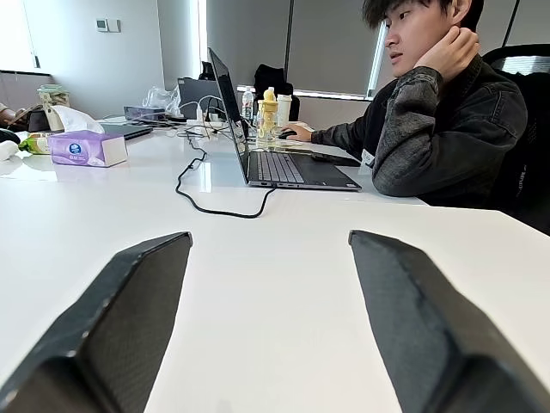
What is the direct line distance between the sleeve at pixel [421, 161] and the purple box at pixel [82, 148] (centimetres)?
Best guess: 68.8 cm.
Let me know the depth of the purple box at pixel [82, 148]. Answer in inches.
It's about 21.7 in away.
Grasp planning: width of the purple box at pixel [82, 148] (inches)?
2.9 in, roughly.
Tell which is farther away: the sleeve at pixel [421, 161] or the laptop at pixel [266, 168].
the laptop
